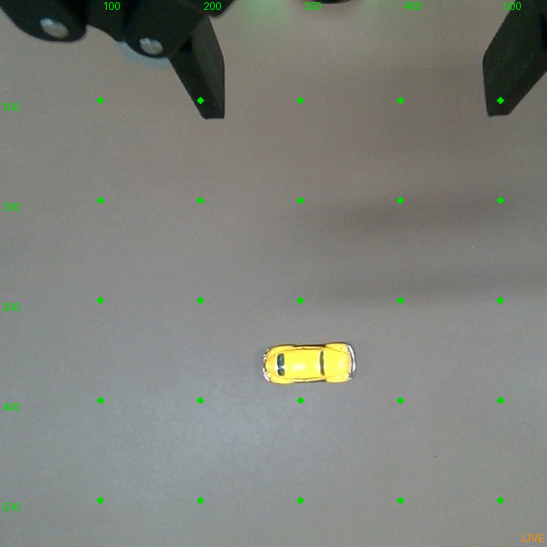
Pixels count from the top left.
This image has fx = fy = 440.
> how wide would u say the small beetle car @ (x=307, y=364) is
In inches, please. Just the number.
1.6
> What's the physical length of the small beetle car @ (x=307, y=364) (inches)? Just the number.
4.3
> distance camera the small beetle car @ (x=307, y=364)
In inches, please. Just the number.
20.4
